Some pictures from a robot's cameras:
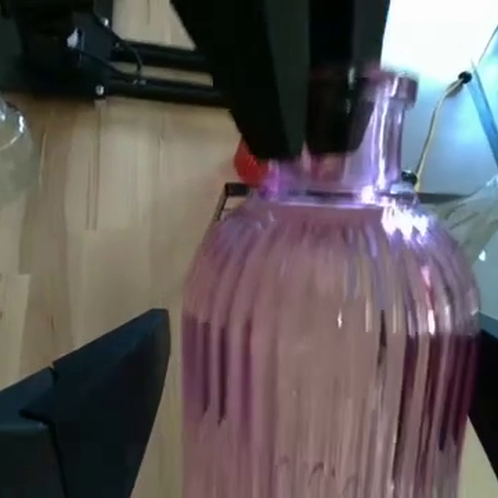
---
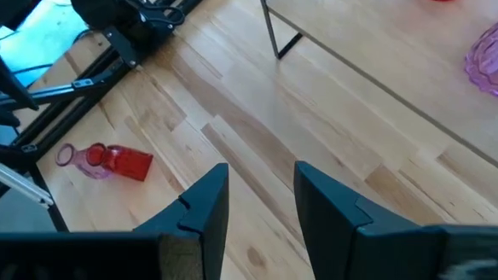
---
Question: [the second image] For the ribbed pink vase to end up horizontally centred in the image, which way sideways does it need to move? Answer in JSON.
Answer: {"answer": "left"}

